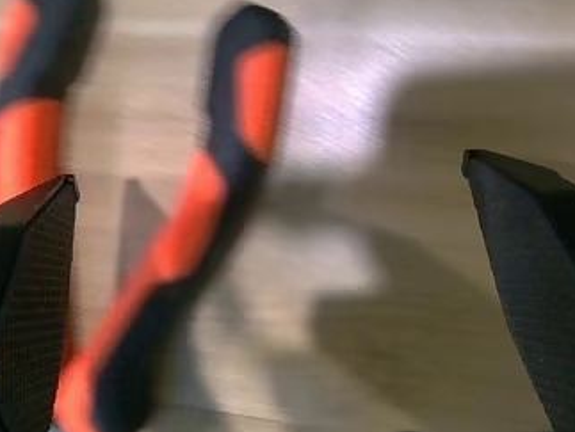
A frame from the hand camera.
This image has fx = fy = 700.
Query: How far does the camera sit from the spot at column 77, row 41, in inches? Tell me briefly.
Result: The distance between the lens and the spot at column 77, row 41 is 6.6 inches.
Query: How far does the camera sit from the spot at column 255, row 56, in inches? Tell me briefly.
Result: The distance between the lens and the spot at column 255, row 56 is 6.2 inches.
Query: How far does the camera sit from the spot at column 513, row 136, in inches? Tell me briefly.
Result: The distance between the lens and the spot at column 513, row 136 is 6.3 inches.
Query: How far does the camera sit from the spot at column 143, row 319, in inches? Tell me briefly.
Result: The distance between the lens and the spot at column 143, row 319 is 6.5 inches.
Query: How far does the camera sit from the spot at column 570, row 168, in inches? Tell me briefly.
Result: The distance between the lens and the spot at column 570, row 168 is 6.2 inches.
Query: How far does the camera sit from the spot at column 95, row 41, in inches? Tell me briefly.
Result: The distance between the lens and the spot at column 95, row 41 is 6.7 inches.
